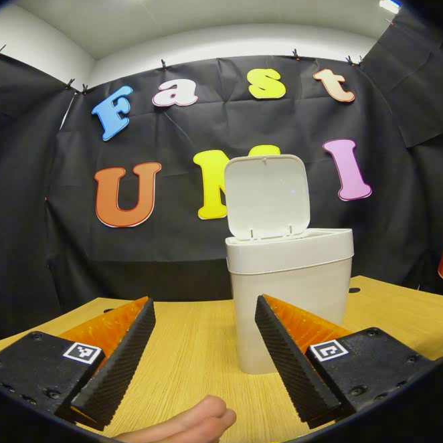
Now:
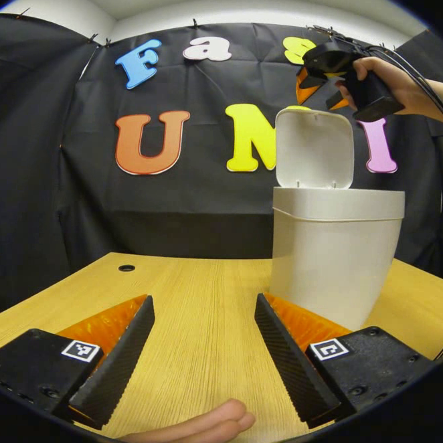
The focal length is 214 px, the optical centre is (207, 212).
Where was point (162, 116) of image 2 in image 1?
[136, 169]
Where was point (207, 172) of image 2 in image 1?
[180, 221]
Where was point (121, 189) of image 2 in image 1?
[103, 241]
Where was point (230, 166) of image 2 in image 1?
[201, 214]
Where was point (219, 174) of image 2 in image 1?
[191, 223]
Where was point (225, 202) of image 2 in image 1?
[198, 248]
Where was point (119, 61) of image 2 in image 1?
[95, 111]
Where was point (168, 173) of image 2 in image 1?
[144, 225]
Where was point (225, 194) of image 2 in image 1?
[198, 241]
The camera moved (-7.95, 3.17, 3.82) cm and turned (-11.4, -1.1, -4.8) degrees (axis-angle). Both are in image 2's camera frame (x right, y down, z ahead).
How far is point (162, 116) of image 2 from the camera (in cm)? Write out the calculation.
Same point in image 1: (136, 169)
Lens distortion: too large to triangulate
Depth ≈ 72.3 cm
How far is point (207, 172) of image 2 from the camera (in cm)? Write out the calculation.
Same point in image 1: (180, 221)
Lens distortion: too large to triangulate
Depth ≈ 72.1 cm
